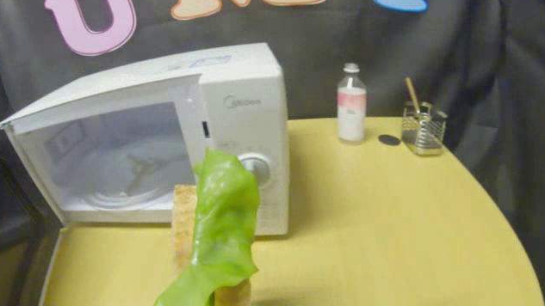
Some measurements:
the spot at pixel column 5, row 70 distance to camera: 55.7 cm
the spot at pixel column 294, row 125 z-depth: 70.3 cm
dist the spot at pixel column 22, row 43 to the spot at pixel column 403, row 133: 111.0 cm
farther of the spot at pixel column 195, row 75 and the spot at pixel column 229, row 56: the spot at pixel column 229, row 56
